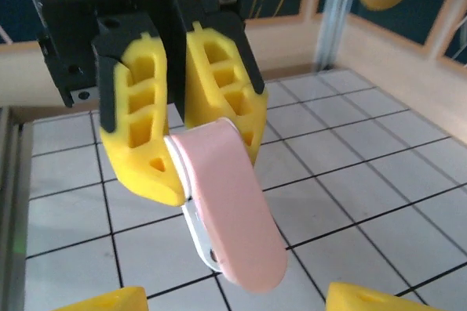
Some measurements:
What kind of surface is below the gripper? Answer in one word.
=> Tiles
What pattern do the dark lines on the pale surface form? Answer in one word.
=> Grid
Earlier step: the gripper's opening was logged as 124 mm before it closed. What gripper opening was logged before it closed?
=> 124 mm
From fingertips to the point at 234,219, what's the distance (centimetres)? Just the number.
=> 2.6
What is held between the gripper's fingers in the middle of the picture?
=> It is a slim pink and white object with a rounded end.
